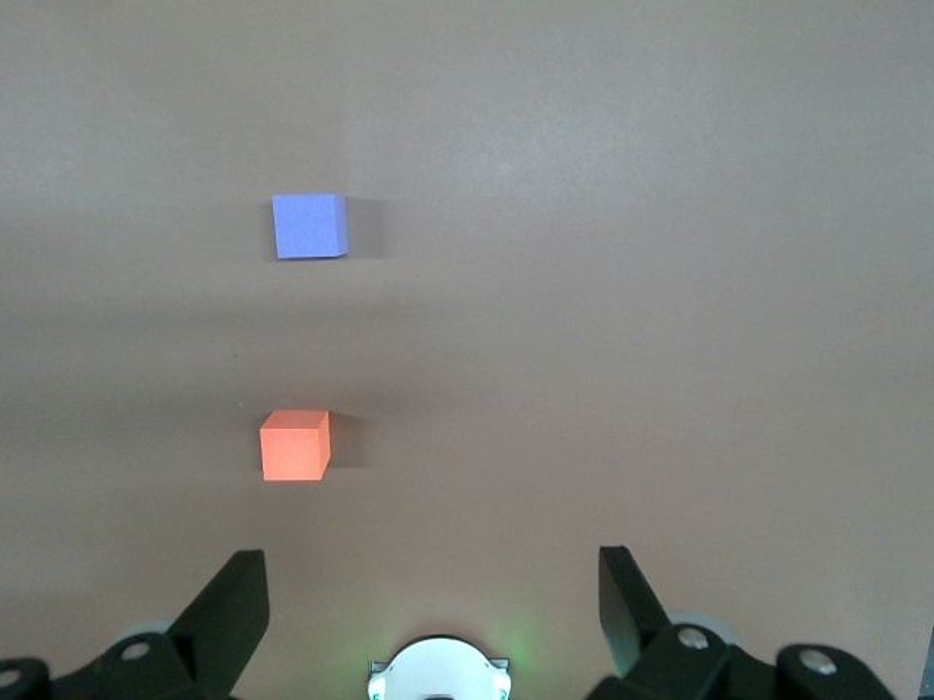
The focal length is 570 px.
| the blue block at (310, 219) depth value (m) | 0.55 |
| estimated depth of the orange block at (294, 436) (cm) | 60 |
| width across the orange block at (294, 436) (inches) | 3 |
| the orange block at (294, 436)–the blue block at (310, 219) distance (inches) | 9 |
